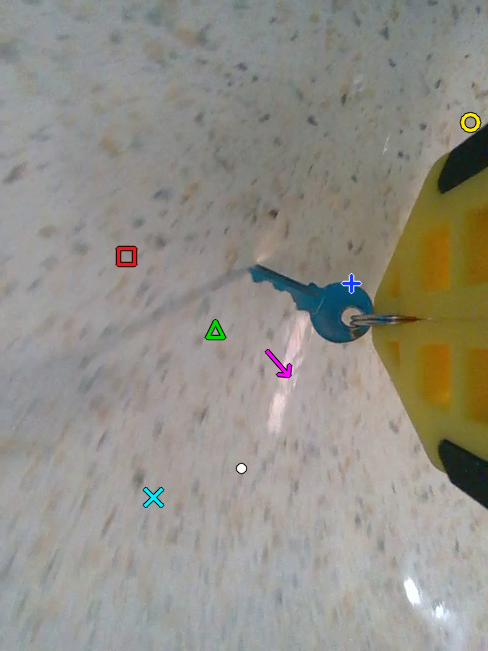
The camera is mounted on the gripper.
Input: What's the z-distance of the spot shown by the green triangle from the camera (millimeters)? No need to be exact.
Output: 99
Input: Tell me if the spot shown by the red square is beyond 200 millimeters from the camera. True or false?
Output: False
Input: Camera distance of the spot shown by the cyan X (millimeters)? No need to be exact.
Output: 109
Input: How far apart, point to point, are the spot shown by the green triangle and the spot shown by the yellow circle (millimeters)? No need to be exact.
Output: 83
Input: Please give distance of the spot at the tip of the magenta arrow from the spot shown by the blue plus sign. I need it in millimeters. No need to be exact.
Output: 30
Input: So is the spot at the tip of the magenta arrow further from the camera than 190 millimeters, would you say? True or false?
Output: False
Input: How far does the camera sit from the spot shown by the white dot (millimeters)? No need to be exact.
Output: 113
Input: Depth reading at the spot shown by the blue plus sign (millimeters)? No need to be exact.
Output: 102
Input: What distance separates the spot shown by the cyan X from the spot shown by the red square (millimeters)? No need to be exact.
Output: 66
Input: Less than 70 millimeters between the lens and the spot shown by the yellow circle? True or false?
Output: False
